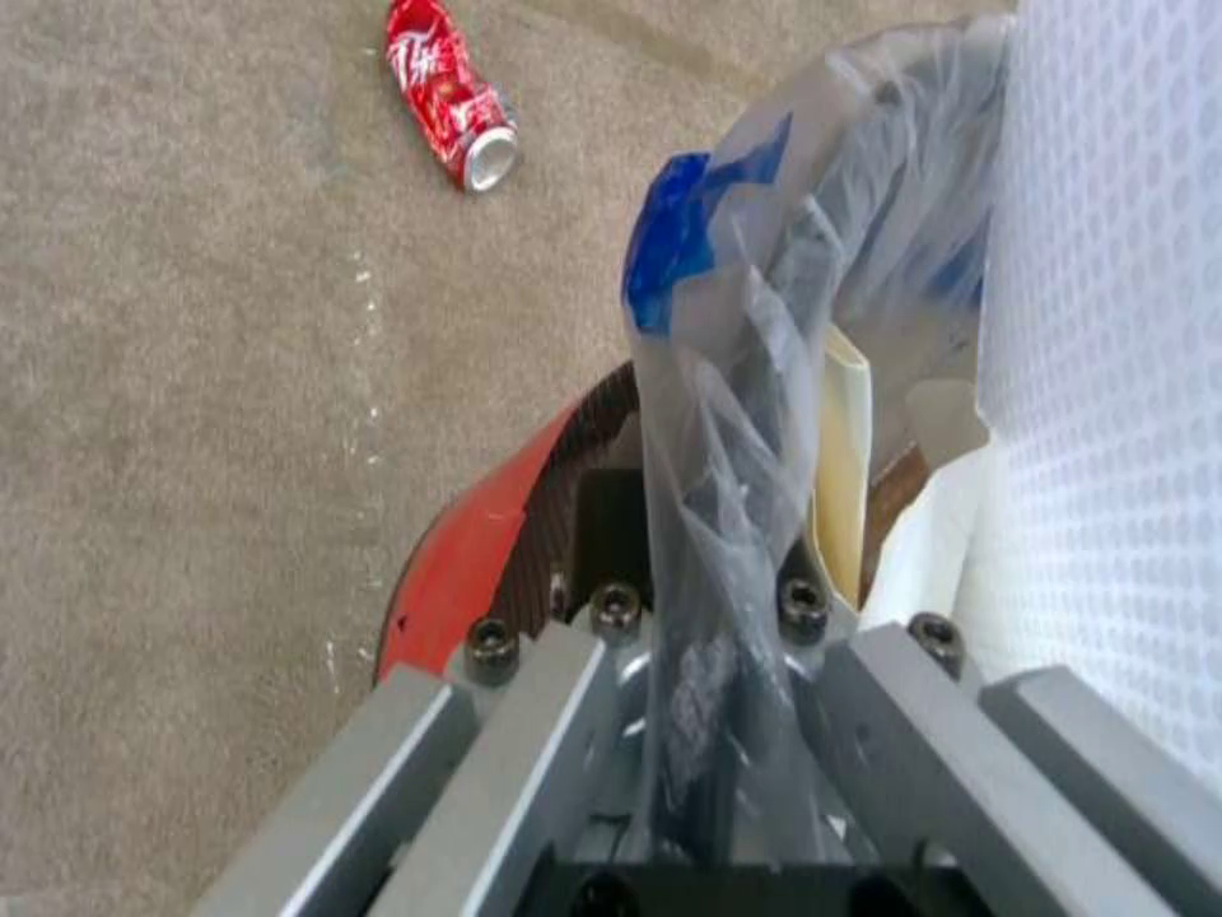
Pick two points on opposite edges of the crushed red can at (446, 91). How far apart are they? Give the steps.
Real size ≈ 5.9 cm
Edges: (412, 111), (476, 74)
Apparent size = √((476 - 412)² + (111 - 74)²) = 74 px
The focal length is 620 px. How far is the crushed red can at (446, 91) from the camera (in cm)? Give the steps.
Depth = focal length × real size / apparent size = 620 × 5.9 / 74 = 49.4 cm
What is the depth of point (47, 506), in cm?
35.8
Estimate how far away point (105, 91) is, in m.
0.435
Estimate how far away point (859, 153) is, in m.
0.123
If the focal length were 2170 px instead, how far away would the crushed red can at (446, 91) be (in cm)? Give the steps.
Depth = focal length × real size / apparent size = 2170 × 5.9 / 74 = 173.0 cm
